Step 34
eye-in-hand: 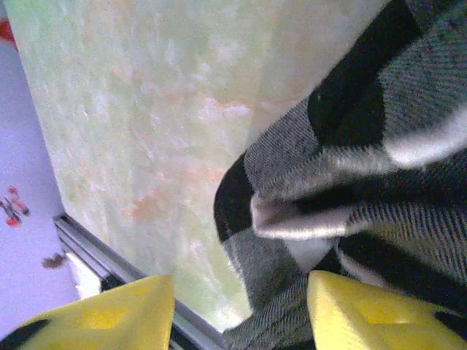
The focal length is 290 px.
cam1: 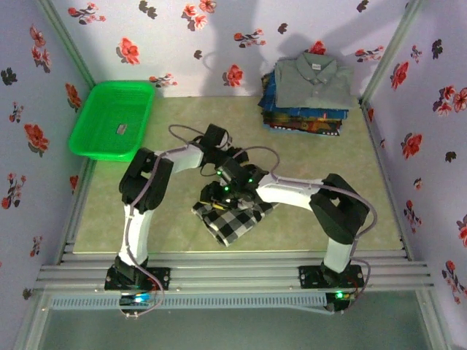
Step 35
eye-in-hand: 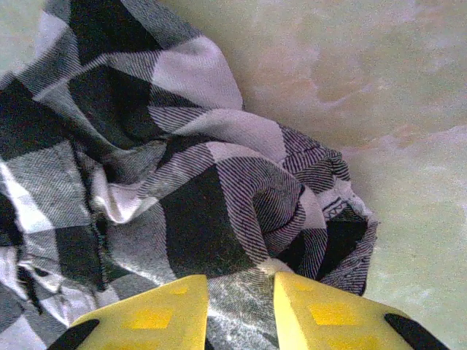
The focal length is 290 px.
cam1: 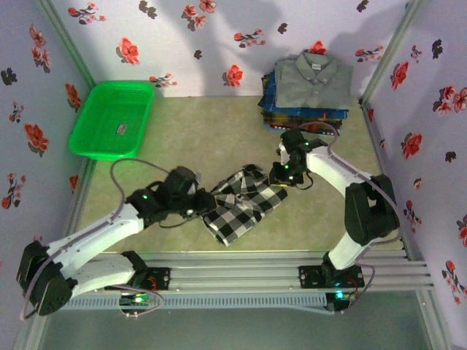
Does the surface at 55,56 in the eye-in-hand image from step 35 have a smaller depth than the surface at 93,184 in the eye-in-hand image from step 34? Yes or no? Yes.
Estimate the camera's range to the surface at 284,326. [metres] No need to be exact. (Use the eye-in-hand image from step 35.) Roughly 0.08 metres.
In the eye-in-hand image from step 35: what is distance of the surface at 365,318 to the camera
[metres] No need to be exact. Roughly 0.06 metres.
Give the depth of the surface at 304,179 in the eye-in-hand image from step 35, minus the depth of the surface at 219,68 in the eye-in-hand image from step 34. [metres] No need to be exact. -0.04 metres.
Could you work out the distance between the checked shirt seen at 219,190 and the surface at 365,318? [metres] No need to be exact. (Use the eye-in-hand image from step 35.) Roughly 0.06 metres.
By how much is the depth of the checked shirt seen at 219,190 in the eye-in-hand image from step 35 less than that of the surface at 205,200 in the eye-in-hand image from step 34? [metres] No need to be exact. 0.10 metres.
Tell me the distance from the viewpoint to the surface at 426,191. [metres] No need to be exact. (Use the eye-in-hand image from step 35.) Roughly 0.13 metres.
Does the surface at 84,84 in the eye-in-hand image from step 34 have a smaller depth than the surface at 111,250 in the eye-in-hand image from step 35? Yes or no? No.
